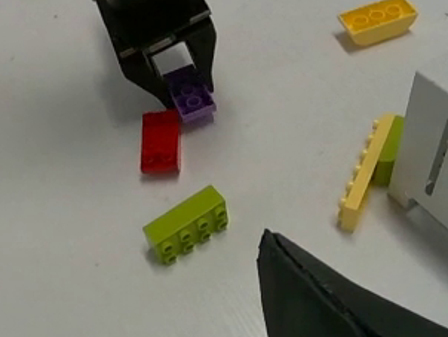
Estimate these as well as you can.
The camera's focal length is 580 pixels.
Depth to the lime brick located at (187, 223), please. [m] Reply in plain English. The distance between the camera and the lime brick located at (187, 223) comes out to 0.435 meters.
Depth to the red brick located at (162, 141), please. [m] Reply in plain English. The distance between the camera and the red brick located at (162, 141) comes out to 0.503 meters.
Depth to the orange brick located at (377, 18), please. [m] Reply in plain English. The distance between the camera and the orange brick located at (377, 18) comes out to 0.537 meters.
